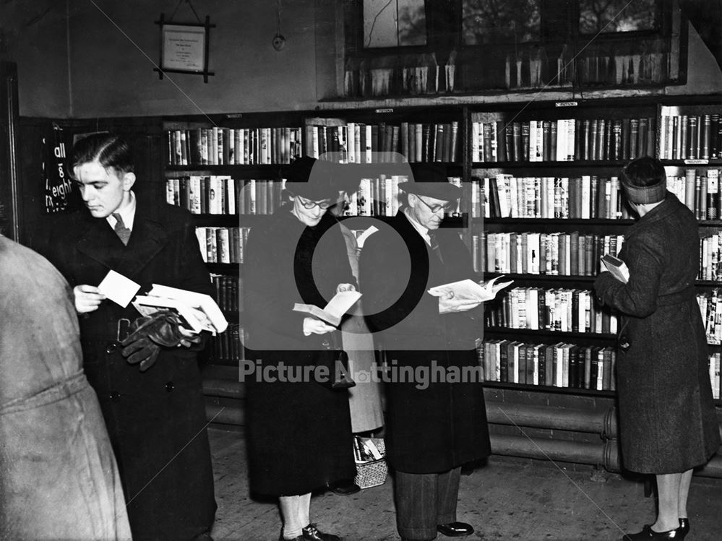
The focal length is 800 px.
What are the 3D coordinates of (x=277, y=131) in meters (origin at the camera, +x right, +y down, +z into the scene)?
(-0.56, -0.94, 5.36)

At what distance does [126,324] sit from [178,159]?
3.05 m

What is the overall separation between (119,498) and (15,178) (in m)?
4.23

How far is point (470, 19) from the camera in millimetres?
5004

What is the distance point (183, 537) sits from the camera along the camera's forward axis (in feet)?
9.46

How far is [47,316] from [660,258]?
2761 millimetres

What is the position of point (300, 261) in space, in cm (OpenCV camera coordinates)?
(-25, -4, 331)

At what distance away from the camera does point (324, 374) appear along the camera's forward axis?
324 cm

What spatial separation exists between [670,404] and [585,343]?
4.64 ft

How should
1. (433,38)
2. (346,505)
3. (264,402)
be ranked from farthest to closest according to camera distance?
1. (433,38)
2. (346,505)
3. (264,402)

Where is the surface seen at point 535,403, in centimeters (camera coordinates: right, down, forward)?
(110, 84, 502)

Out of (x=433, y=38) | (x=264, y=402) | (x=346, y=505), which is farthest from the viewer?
(x=433, y=38)

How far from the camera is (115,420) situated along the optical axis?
2.82m

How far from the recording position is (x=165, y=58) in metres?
5.72

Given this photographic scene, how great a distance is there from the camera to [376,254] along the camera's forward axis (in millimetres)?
3377

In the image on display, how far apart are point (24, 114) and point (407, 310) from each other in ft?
12.3

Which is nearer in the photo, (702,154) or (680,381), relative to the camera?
(680,381)

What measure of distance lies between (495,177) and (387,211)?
2.36 feet

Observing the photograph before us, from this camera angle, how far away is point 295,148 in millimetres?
5317

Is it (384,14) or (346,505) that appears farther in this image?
(384,14)

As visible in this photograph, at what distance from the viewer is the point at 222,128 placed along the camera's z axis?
5.53 metres

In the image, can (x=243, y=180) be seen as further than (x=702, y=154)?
Yes

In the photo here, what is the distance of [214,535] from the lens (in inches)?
152
